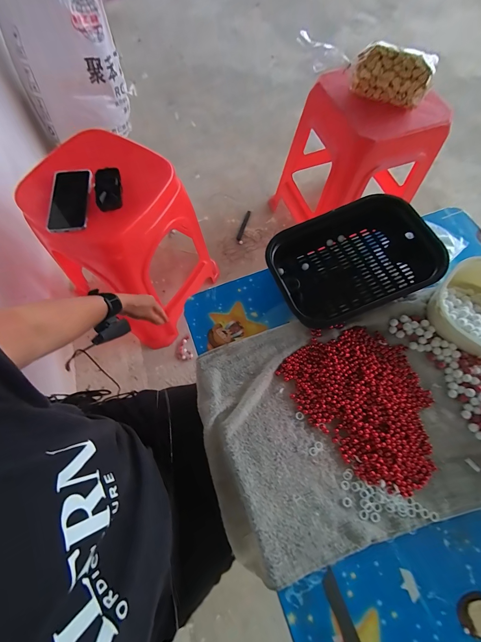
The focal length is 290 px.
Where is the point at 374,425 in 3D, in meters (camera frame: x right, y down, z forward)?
(0.199, 0.155, 0.423)

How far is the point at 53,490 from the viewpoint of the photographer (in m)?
0.195

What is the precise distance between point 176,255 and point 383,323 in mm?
905

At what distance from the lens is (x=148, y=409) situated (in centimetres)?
48.7

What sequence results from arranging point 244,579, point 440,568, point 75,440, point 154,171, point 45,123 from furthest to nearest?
point 45,123 → point 244,579 → point 154,171 → point 440,568 → point 75,440

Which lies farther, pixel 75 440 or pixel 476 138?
pixel 476 138

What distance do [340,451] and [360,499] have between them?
0.066 metres

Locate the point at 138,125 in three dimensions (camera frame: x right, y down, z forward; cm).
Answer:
(-52.5, -100.6, 146.5)

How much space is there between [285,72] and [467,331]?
192.0 centimetres

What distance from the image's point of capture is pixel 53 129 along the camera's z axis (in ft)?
3.812

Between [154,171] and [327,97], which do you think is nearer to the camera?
[154,171]

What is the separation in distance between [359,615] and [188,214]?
0.820 metres

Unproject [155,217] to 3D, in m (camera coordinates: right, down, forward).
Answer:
(-0.195, -0.237, 0.652)

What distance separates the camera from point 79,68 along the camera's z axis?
100.0 cm

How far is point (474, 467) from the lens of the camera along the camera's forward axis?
16.01 inches

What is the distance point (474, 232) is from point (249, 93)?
1.504 meters

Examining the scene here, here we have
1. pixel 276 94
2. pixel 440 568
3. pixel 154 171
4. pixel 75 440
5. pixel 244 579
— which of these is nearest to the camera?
pixel 75 440

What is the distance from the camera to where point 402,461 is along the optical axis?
1.337 feet

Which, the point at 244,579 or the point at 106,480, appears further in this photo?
the point at 244,579

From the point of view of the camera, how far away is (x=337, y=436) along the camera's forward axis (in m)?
0.424

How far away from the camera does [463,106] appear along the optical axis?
1.505 meters

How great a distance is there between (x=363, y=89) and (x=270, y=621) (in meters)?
1.368

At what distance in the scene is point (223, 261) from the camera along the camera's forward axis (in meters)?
1.184
